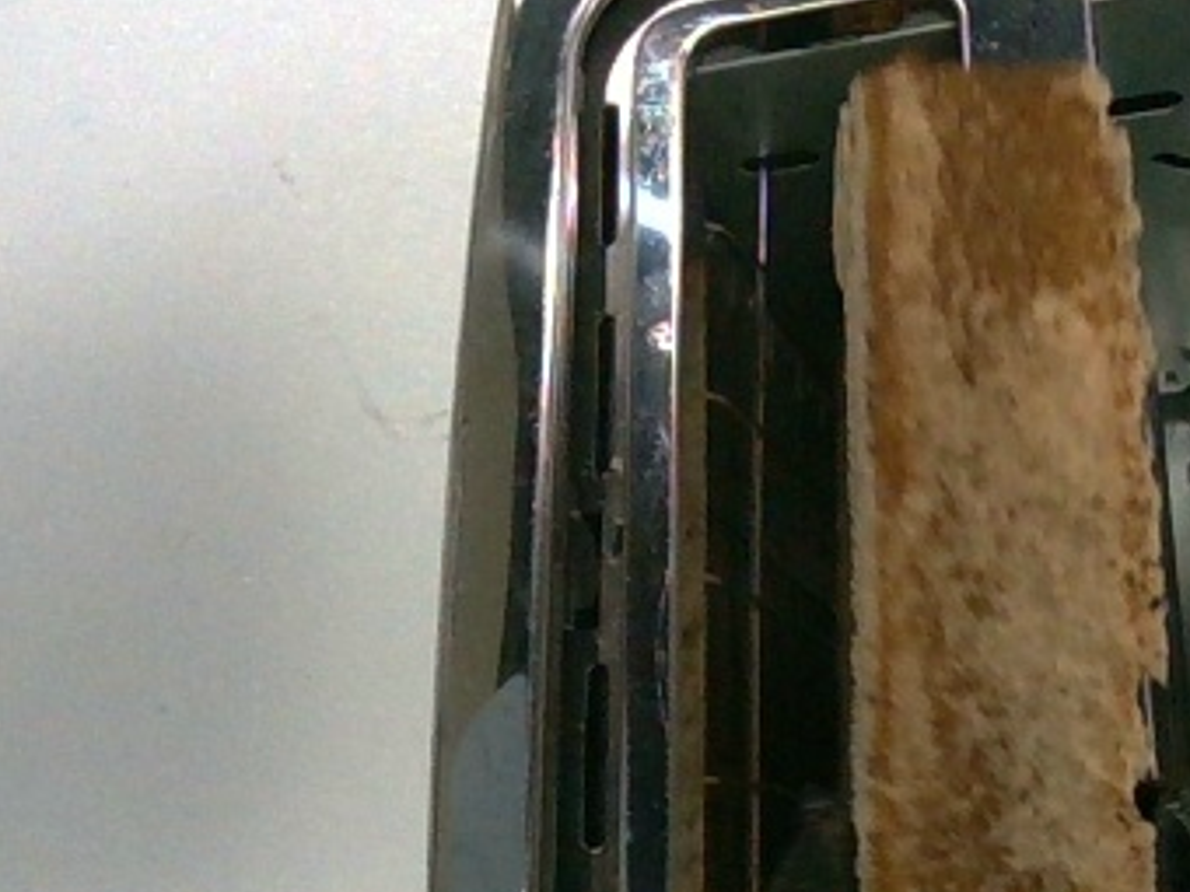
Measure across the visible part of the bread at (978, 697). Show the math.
Real span ≈ 1.7 cm
Edges: (847, 700), (1145, 694)
Span in pixels = √((1145 − 847)² + (700 − 694)²) = 298 px
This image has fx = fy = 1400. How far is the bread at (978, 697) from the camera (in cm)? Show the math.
Depth = focal length × real span ÷ span in pixels = 1400 × 1.7 ÷ 298 = 8.0 cm
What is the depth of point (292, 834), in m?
0.382
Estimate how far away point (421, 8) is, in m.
0.449
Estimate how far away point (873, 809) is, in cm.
8.1
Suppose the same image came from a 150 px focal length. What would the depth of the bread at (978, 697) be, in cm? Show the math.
Depth = focal length × real span ÷ span in pixels = 150 × 1.7 ÷ 298 = 0.9 cm
